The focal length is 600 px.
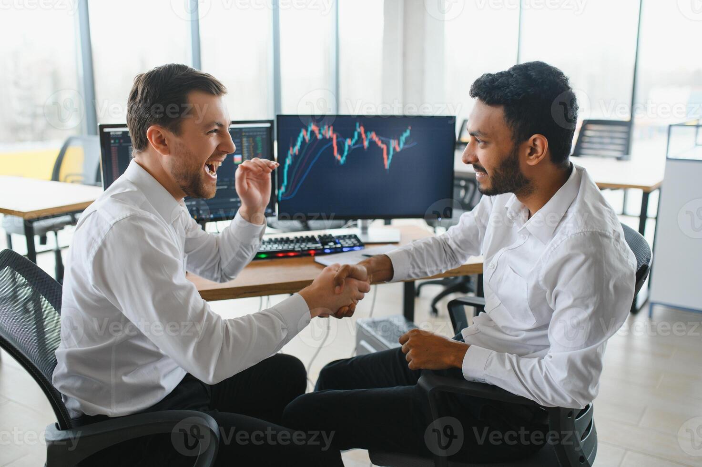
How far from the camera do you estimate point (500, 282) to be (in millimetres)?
1553

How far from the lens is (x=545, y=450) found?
4.48ft

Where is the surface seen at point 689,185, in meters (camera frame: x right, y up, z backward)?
(1.79, 0.25, -3.18)

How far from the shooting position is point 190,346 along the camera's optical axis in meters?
1.21

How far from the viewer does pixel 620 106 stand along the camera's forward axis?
6035 millimetres

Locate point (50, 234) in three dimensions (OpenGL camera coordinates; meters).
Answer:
(-2.64, -0.01, -5.26)

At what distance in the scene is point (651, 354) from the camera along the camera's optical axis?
303 cm

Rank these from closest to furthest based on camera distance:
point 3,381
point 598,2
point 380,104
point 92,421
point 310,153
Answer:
point 92,421 < point 310,153 < point 3,381 < point 598,2 < point 380,104

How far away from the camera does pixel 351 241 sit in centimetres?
226

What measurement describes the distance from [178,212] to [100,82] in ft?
13.9

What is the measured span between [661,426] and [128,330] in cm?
211

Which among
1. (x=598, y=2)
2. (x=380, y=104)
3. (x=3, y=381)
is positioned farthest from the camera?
(x=380, y=104)

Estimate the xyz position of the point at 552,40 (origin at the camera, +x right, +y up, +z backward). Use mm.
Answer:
(2137, 2049, -6359)

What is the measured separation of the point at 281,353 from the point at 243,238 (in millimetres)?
376

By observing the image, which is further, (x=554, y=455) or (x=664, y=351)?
(x=664, y=351)

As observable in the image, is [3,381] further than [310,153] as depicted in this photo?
Yes

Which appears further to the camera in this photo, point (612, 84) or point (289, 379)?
point (612, 84)

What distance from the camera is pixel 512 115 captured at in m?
1.43

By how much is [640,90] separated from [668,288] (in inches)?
127

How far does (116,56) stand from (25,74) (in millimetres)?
769

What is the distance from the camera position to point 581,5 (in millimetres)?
6051

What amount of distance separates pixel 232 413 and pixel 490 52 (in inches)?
247

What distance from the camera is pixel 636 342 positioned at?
3166 mm
